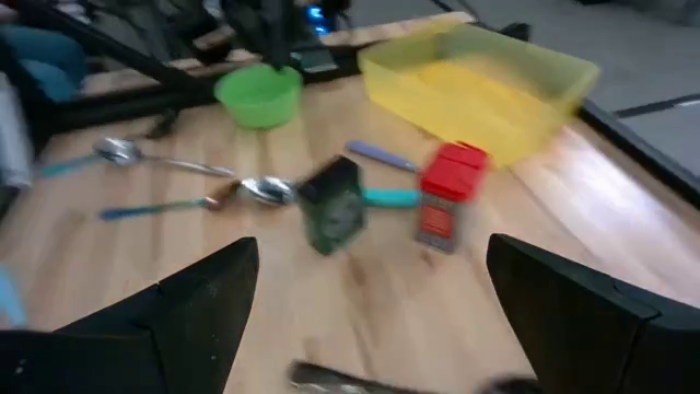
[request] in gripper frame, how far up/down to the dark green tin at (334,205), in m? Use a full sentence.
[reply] The up/down move of the end effector in its own frame that lines it up with the dark green tin at (334,205) is 0.062 m down.
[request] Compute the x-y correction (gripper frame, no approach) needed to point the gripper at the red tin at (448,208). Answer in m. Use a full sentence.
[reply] To line the gripper up with the red tin at (448,208) in its own frame, it should move 0.074 m right and 0.060 m down.
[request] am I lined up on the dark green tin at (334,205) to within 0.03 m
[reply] no
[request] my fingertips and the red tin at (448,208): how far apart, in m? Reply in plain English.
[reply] Distance from the fingertips to the red tin at (448,208): 0.205 m.
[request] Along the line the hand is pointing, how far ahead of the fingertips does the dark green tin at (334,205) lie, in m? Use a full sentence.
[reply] Along the gripper's pointing direction, the dark green tin at (334,205) lies ahead of the fingertips by 0.195 m.
